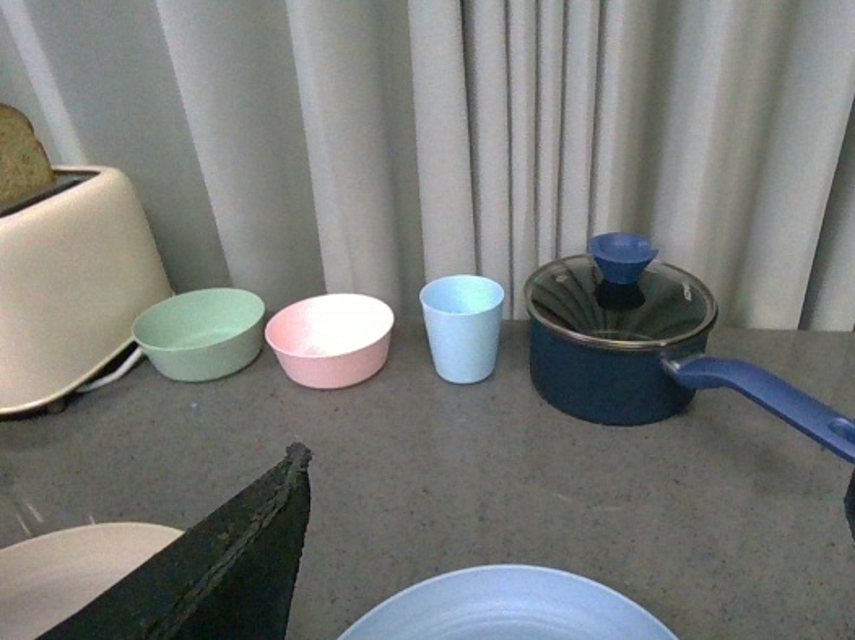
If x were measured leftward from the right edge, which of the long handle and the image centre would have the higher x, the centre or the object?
The centre.
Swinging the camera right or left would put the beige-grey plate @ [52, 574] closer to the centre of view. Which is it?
Left.
